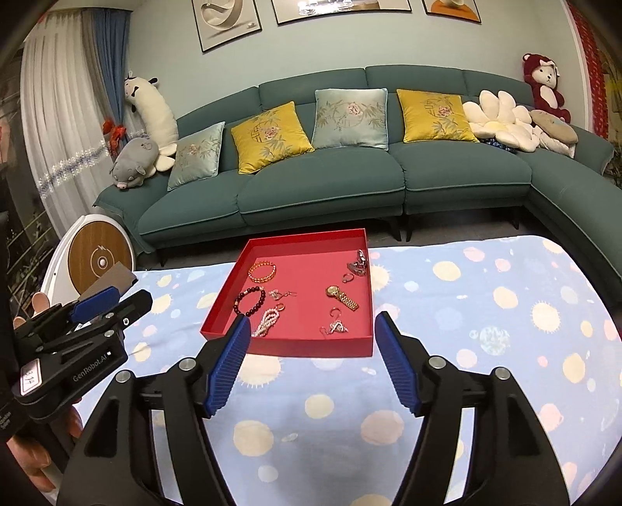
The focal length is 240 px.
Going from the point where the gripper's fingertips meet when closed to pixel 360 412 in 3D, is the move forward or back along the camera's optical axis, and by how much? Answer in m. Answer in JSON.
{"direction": "forward", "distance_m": 0.096}

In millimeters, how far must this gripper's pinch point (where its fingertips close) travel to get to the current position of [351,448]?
189

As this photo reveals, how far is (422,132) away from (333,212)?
677 millimetres

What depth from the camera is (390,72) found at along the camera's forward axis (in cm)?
113.1

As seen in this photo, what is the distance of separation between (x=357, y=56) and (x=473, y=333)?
167.8cm

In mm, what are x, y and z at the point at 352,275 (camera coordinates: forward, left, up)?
(413, -72, -41)

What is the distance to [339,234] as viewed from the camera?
45.7 cm

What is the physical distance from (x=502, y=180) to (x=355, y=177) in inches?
26.34

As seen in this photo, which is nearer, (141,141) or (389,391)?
(389,391)

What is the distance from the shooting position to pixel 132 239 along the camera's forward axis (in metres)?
1.159

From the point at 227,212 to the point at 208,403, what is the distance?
1.030 meters

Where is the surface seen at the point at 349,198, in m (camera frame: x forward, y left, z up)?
(0.906, -0.147, 0.210)

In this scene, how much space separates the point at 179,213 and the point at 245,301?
0.893 metres

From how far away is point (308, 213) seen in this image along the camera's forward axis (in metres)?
0.964

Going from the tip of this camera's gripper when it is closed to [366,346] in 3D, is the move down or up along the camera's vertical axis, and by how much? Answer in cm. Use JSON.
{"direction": "down", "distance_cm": 7.5}

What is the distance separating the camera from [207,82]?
1.338m

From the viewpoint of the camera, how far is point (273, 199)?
3.144ft

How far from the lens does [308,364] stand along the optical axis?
293mm

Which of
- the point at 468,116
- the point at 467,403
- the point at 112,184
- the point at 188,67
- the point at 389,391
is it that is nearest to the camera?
the point at 467,403

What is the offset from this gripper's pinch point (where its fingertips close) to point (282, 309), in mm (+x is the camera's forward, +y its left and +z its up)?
(253, 49, -56)

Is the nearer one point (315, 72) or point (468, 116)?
point (468, 116)

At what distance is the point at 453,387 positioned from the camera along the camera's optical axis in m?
0.060

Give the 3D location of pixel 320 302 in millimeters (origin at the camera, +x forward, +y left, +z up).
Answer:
(382, -15, -81)

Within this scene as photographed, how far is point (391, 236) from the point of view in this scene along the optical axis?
1144 mm

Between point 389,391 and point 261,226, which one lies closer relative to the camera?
point 389,391

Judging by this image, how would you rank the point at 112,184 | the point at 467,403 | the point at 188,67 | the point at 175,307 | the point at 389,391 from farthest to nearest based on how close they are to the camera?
the point at 188,67
the point at 112,184
the point at 175,307
the point at 389,391
the point at 467,403

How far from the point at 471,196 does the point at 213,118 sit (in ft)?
5.344
